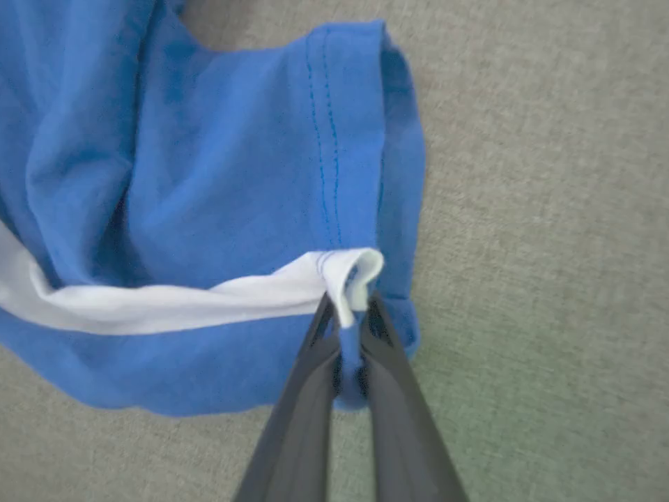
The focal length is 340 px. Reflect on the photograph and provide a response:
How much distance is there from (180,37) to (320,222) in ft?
0.252

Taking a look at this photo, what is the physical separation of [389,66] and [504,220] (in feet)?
0.190

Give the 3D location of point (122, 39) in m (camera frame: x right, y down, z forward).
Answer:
(-0.063, -0.063, 0.102)

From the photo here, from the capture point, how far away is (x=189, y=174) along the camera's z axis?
0.352ft

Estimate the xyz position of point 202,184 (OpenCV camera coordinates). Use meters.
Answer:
(-0.039, -0.020, 0.103)

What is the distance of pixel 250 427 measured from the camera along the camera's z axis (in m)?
0.116

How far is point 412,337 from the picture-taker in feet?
0.326

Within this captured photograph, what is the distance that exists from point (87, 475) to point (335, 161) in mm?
137

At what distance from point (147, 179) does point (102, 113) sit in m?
0.023

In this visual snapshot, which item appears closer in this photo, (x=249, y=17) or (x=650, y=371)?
(x=650, y=371)

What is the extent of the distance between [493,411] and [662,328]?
58mm

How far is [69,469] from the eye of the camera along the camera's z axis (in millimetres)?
121

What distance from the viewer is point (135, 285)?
0.365ft

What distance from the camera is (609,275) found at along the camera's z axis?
10.0cm

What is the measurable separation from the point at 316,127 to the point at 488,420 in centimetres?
10.0

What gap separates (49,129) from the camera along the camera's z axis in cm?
10.3

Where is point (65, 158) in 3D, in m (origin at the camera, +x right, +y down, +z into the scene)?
(-0.081, -0.028, 0.104)

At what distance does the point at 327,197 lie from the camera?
0.102m

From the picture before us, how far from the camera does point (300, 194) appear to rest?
0.346 feet
